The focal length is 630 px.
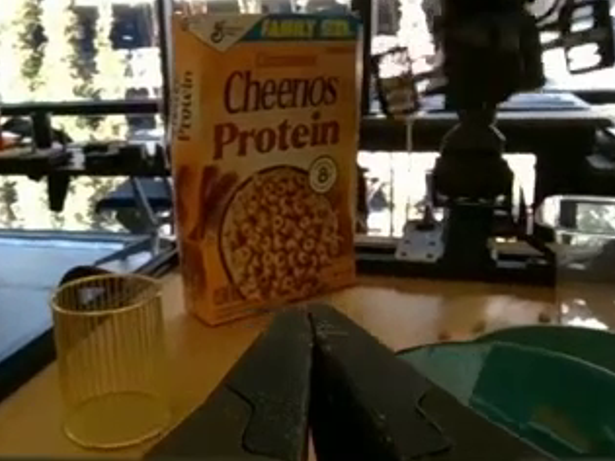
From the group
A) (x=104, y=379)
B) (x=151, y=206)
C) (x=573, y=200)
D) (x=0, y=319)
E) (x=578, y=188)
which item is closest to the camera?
(x=104, y=379)

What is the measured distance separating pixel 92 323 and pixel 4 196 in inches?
154.72

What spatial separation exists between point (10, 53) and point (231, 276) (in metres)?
3.673

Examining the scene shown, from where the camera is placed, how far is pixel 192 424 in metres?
0.065

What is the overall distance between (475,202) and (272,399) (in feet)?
2.321

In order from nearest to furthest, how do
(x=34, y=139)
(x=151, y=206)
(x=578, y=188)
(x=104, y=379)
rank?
(x=104, y=379) < (x=578, y=188) < (x=34, y=139) < (x=151, y=206)

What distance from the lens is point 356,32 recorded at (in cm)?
62.2

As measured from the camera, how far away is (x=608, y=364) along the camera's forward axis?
44.0 centimetres

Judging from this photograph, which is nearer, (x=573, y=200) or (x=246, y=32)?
(x=246, y=32)

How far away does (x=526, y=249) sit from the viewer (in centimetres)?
79.2

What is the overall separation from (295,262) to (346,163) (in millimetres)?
116

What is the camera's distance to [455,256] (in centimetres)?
76.4

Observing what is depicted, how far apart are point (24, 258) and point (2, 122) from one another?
1.309 meters

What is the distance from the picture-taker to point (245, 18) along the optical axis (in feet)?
1.925

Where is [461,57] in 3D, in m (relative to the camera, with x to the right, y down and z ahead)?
(0.116, -0.132, 0.493)

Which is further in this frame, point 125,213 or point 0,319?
point 125,213

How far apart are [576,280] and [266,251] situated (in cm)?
34.4

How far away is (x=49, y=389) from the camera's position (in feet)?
1.671

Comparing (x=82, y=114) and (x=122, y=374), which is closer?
(x=122, y=374)

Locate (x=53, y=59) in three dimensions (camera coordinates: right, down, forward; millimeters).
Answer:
(-1530, -1030, 3645)

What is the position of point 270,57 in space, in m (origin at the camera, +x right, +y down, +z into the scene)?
(-0.037, -0.166, 0.604)

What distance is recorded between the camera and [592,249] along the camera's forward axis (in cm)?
71.3

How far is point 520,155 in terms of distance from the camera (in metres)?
1.087
